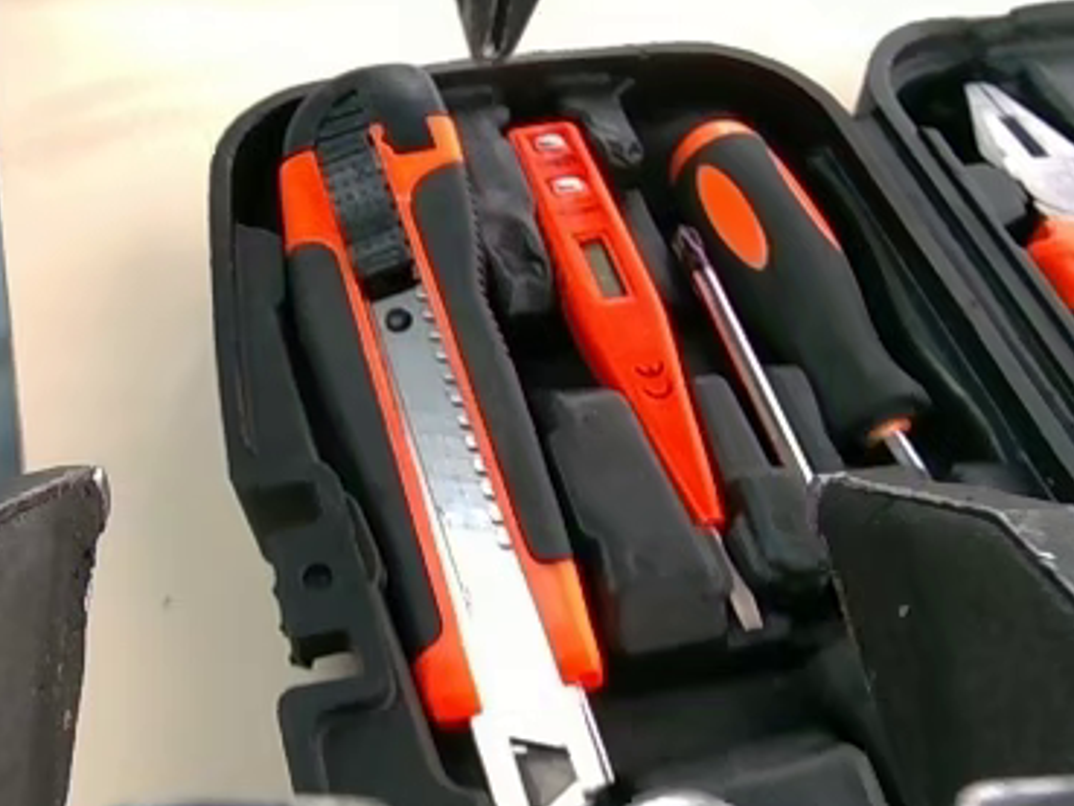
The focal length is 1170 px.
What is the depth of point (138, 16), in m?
0.313
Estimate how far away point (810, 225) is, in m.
0.235
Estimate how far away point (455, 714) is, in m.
0.176
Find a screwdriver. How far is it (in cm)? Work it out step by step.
Location: (778, 257)
Endpoints: (757, 330), (852, 273)
Apparent size = √((852 - 757)² + (330 - 273)²) = 111 px
True size ≈ 2.1 cm
Depth = focal length · true size / apparent size = 1170 · 2.1 / 111 = 22.1 cm
